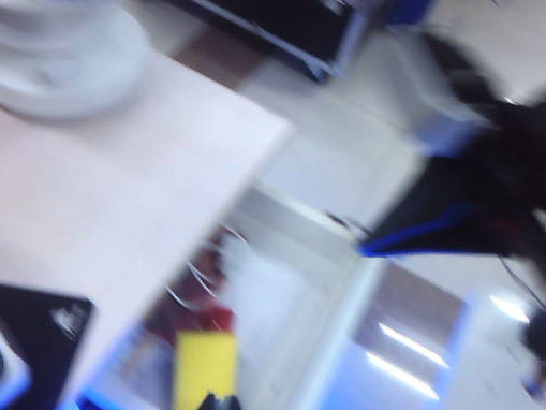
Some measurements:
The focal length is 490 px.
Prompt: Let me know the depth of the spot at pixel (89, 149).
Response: 56.9 centimeters

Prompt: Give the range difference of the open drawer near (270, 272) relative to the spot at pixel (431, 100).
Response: 51.5 centimeters

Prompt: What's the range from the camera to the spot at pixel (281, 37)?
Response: 183.2 centimeters

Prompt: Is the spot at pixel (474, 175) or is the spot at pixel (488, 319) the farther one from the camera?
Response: the spot at pixel (488, 319)

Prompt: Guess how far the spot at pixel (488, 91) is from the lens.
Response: 21.6 centimeters

